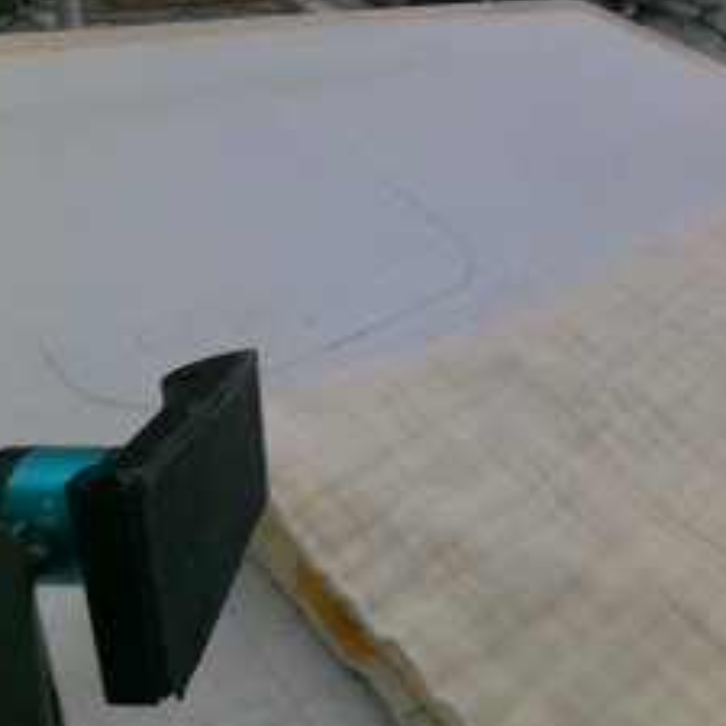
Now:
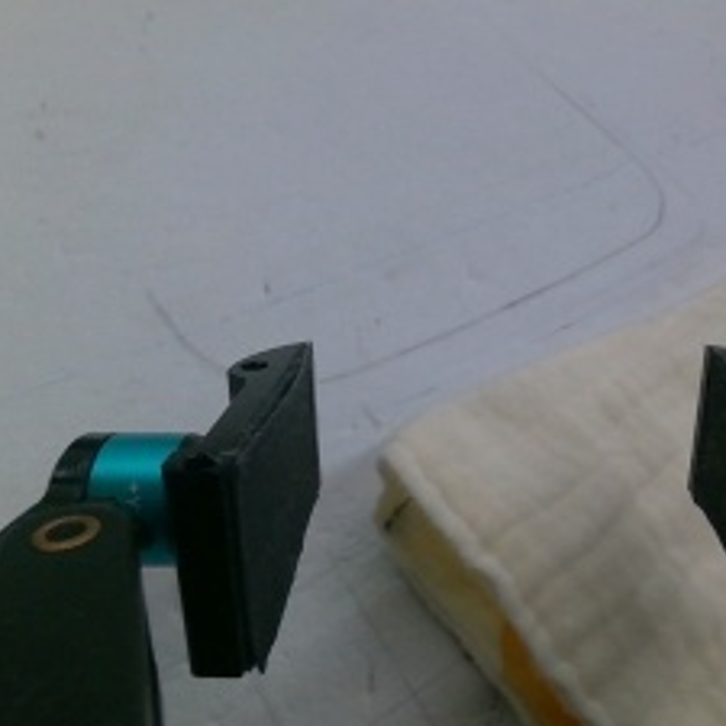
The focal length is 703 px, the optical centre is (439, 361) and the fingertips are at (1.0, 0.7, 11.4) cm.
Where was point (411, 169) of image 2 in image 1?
[263, 250]
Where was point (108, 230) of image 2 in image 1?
[9, 305]
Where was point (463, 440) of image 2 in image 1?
[298, 443]
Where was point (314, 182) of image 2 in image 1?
[182, 263]
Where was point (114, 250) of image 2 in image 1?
[14, 319]
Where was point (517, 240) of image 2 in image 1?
[346, 297]
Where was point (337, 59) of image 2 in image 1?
[209, 172]
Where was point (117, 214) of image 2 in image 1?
[18, 293]
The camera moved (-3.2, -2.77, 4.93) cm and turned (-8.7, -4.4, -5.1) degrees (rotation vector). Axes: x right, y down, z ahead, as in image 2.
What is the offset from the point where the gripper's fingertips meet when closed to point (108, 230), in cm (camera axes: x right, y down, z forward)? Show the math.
Match in image 1: (9, 305)
Lens distortion: small
Without the rotation = (9, 305) rotated by (8.7, 4.4, 5.1) degrees = (81, 165)
Parallax in y = 165 - 230 = -65 px
Pixels from centre = 165 - 361 = -196 px
Depth = (focal length · move down - pixels from centre · move ahead) / parallax = (703 · (-2.77) - (-196) · 4.93) / (-65) = (-1947.31 - (-966.28)) / (-65) = -981.03 / (-65) = 15.1 cm
Right of the camera = (x - centre x) · depth / focal length = (108 - 439) · 15.1 / 703 = -7.1 cm
Down from the camera = (y - centre y) · depth / focal length = (230 - 361) · 15.1 / 703 = -2.8 cm
From the fingertips = (right, down, depth) - fingertips = (-7.1, -2.8, 15.1) - (1.0, 0.7, 11.4) = (-8.1, -3.5, 3.7) cm
Would closing now pinch that exact spot? no
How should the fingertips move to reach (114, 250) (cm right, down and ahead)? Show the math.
Match in image 1: (14, 319)
Lens distortion: small
Without the rotation = (14, 319) rotated by (8.7, 4.4, 5.1) degrees = (85, 179)
Parallax in y = 179 - 250 = -71 px
Pixels from centre = 179 - 361 = -182 px
Depth = (focal length · move down - pixels from centre · move ahead) / parallax = (703 · (-2.77) - (-182) · 4.93) / (-71) = (-1947.31 - (-897.26)) / (-71) = -1050.05 / (-71) = 14.8 cm
Right of the camera = (x - centre x) · depth / focal length = (114 - 439) · 14.8 / 703 = -6.8 cm
Down from the camera = (y - centre y) · depth / focal length = (250 - 361) · 14.8 / 703 = -2.3 cm
From the fingertips = (right, down, depth) - fingertips = (-6.8, -2.3, 14.8) - (1.0, 0.7, 11.4) = (-7.8, -3.0, 3.4) cm
Would closing now pinch that exact spot? no
